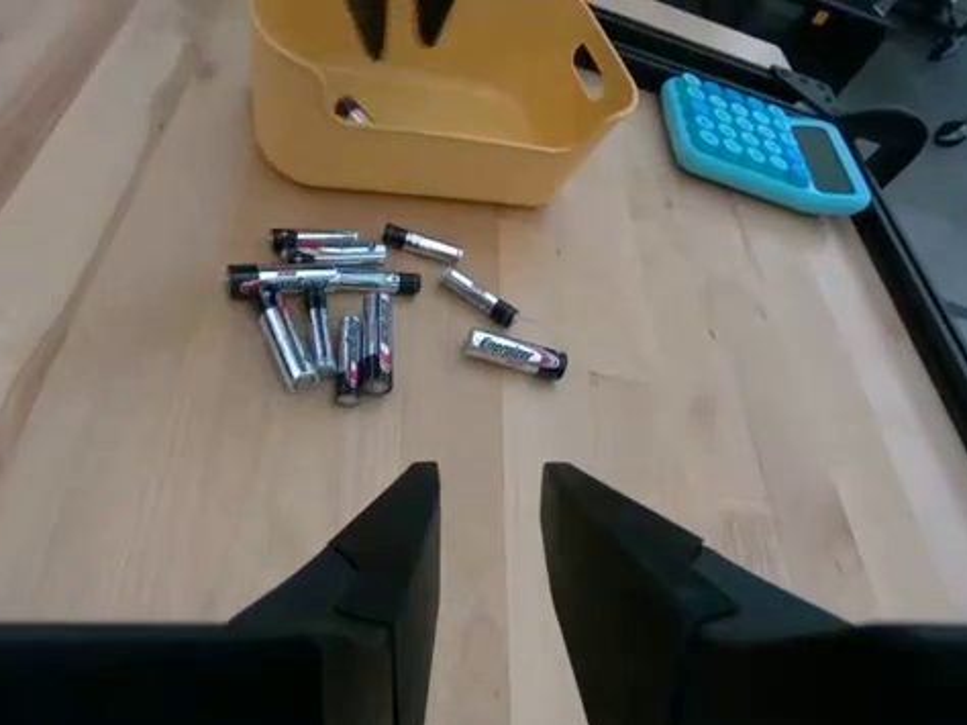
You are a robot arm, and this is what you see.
<question>how far forward must the claw go to be level with the silvery battery at (376, 333)
Roughly is fine.</question>
<answer>The forward distance from the fingertips along the approach axis to the silvery battery at (376, 333) is 190 mm.</answer>
<question>How far is the silvery battery at (376, 333) laterally from where the fingertips are? Roughly is fine.</question>
<answer>The arm's lateral step to align the jaws with the silvery battery at (376, 333) is 34 mm left.</answer>
<question>How far ahead of the fingertips is the yellow plastic tray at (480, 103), measured along the gripper's pointing direction? Roughly is fine.</question>
<answer>The forward offset of the yellow plastic tray from the gripper's fingertips along the gripper's axis is 385 mm.</answer>
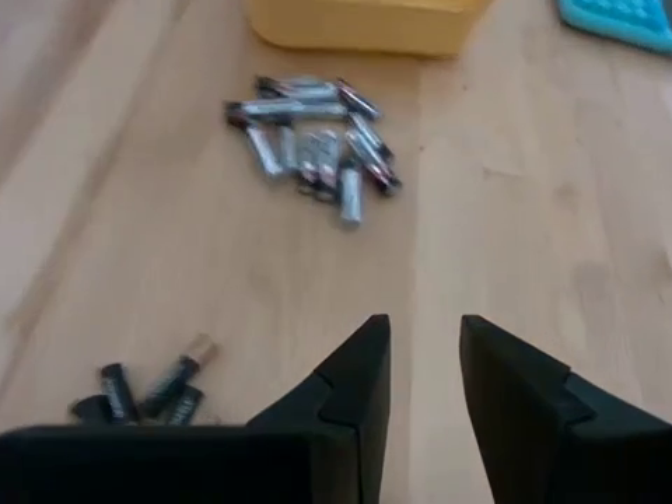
<question>how far forward must the claw go to be level with the yellow plastic tray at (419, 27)
Roughly is fine.</question>
<answer>The forward distance from the fingertips along the approach axis to the yellow plastic tray is 275 mm.</answer>
